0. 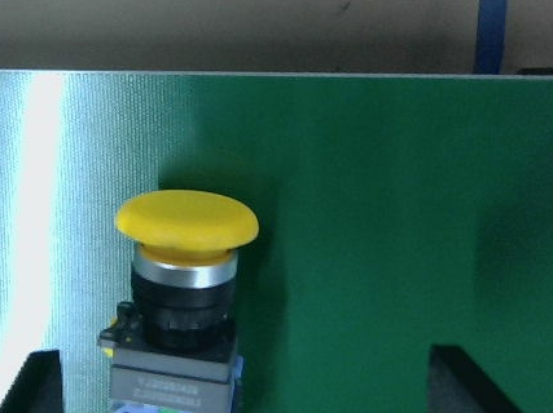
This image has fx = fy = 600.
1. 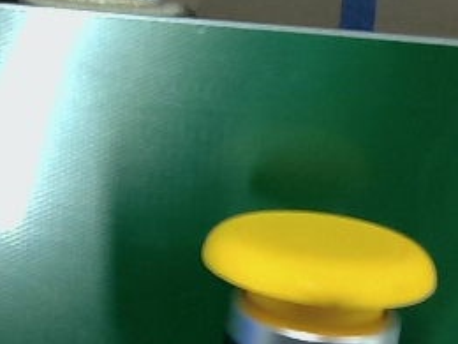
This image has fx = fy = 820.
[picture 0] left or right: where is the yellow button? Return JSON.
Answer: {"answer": "left"}
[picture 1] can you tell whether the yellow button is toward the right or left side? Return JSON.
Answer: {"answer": "right"}
